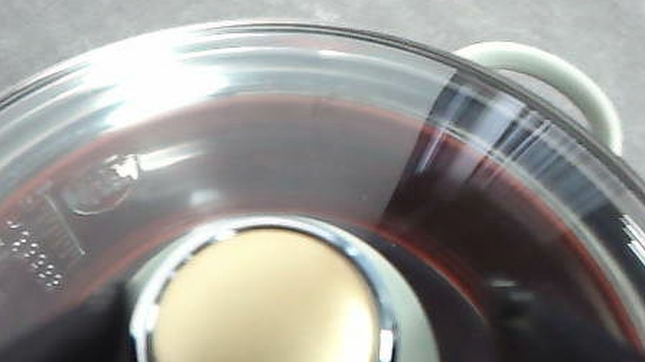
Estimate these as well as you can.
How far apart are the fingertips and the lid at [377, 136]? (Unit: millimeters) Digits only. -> 96
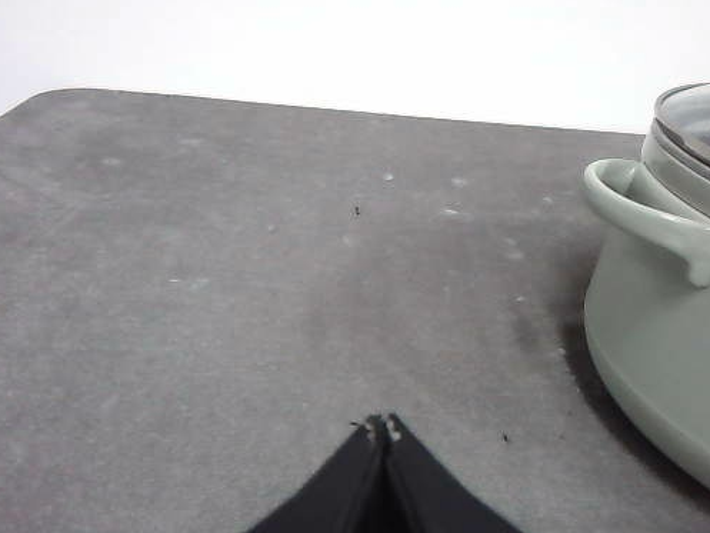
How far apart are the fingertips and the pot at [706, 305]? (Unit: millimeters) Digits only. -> 179
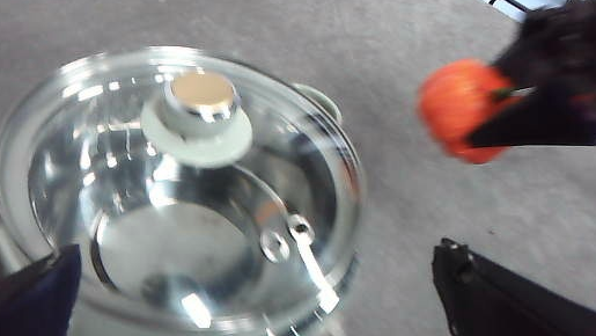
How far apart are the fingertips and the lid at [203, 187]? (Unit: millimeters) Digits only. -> 342
